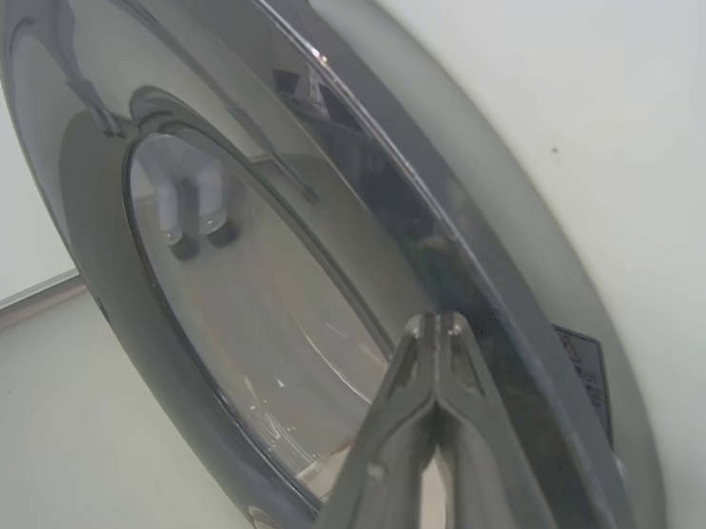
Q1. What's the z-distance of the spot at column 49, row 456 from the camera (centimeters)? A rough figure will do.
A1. Somewhere near 86 cm.

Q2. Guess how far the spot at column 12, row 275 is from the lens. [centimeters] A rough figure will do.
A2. Maybe 116 cm.

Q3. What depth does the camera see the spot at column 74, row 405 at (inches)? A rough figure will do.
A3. I'd estimate 37 in.

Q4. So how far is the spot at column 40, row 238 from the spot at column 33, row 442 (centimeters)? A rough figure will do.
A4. It's about 48 cm.

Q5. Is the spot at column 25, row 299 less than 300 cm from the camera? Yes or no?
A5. Yes

